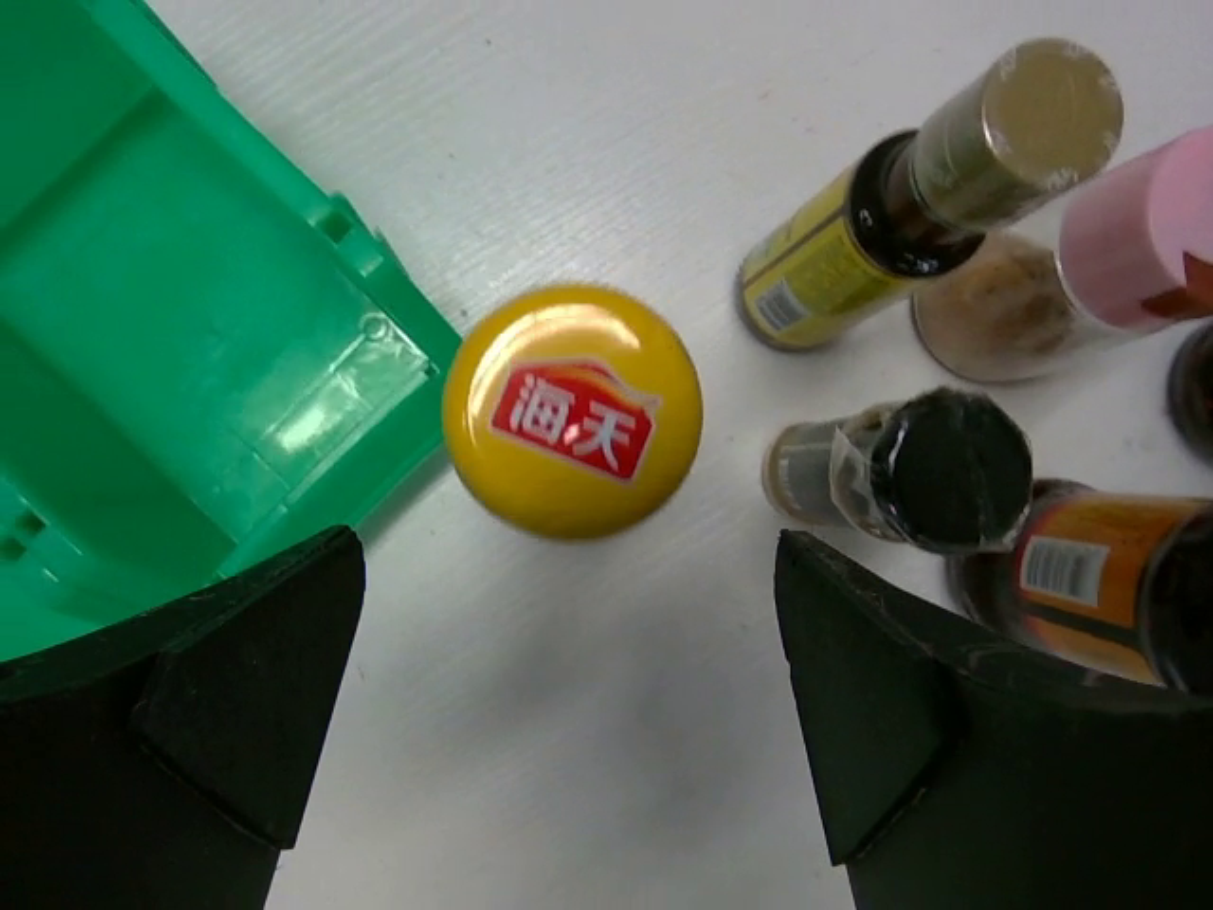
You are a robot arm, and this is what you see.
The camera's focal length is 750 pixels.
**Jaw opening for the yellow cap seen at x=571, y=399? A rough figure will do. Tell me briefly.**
Probably around 3 cm.

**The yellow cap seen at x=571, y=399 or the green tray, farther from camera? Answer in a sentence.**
It's the green tray.

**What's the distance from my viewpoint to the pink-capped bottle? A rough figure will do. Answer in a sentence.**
Its depth is about 19 cm.

